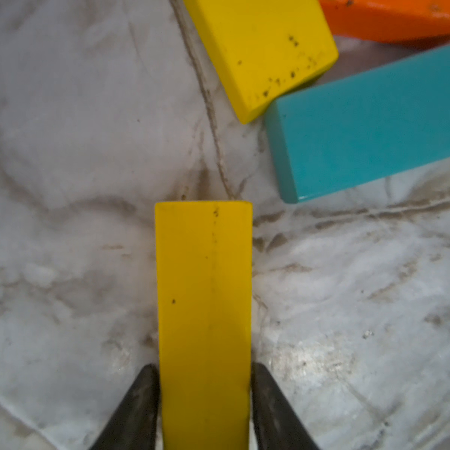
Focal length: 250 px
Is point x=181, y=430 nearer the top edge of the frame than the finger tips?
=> No.
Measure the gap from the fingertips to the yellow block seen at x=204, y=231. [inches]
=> The gap is 2.1 inches.
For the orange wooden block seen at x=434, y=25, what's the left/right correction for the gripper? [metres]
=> 0.069 metres to the right, approximately.
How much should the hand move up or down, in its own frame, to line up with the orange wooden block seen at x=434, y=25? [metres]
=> It's 0.106 metres up.
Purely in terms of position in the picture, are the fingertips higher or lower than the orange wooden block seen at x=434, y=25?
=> The fingertips are lower in the picture.
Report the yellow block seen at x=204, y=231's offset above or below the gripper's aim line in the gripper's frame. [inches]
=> Shift 2.1 inches up.
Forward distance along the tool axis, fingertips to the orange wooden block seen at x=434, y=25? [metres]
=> About 0.033 metres.
